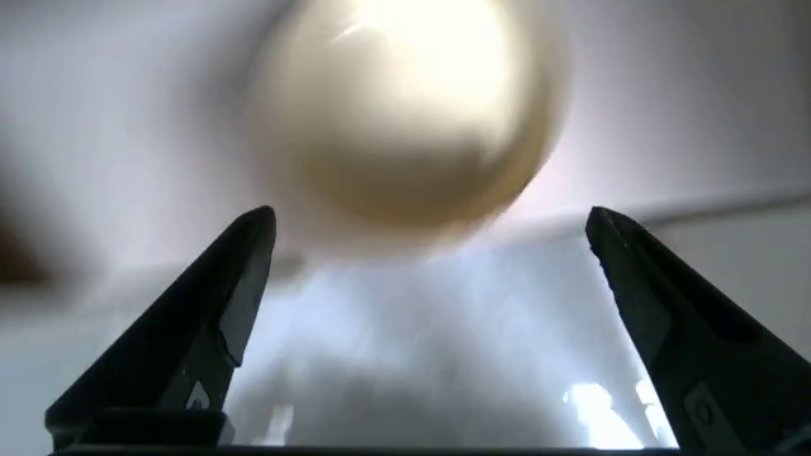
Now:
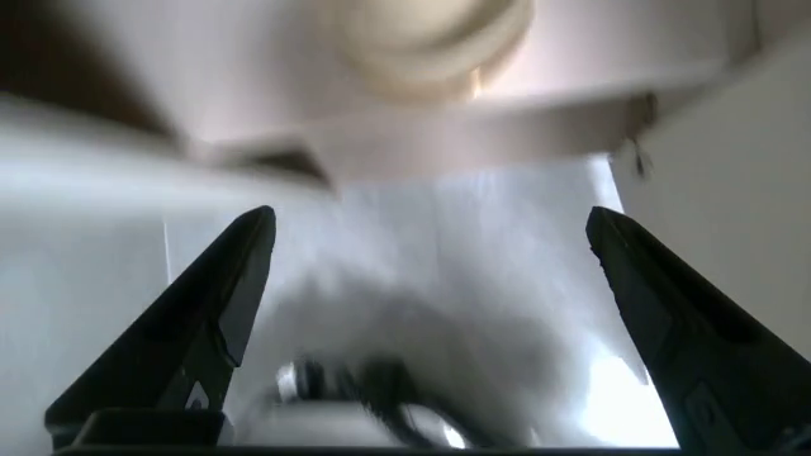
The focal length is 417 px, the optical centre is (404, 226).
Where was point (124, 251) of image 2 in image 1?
[60, 345]
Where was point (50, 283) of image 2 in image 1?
out of view
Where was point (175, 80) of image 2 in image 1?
[90, 189]
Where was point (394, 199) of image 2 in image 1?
[376, 273]
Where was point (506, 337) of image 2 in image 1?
[510, 430]
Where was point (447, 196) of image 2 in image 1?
[436, 270]
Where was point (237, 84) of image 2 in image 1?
[172, 196]
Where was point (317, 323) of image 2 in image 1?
[292, 418]
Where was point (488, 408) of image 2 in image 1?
out of view
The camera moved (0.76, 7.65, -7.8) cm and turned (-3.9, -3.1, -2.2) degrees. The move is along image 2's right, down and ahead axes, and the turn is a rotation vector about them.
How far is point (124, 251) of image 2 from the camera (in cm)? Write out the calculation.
Match in image 1: (60, 345)
Lens distortion: small
Corrected for the turn = (60, 345) rotated by (3.9, 3.1, 2.2) degrees = (98, 299)
Shift in y = 299 - 251 = 48 px
Pixels from centre = 299 - 226 = 73 px
Depth = (focal length * move down - pixels from centre * move ahead) / shift = (417 * 7.65 - 73 * (-7.8)) / 48 = (3190.05 - (-569.4)) / 48 = 3759.45 / 48 = 78.3 cm
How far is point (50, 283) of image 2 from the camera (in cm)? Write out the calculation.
Match in image 1: out of view, so can't triangulate
Depth by eye ≈ 65.1 cm
